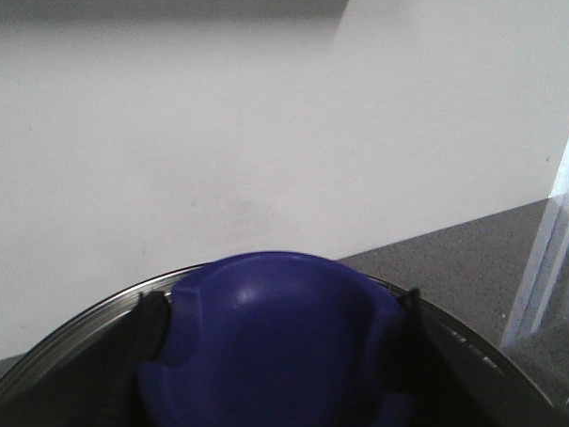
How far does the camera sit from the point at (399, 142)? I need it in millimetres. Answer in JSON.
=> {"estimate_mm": 494}
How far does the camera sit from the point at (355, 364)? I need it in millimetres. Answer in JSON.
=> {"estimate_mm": 108}
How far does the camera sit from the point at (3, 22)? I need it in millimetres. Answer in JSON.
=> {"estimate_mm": 286}
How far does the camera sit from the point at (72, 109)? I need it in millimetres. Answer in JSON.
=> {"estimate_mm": 327}
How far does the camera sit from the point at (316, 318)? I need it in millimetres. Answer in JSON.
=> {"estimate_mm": 117}
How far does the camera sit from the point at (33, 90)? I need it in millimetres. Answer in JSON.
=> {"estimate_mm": 310}
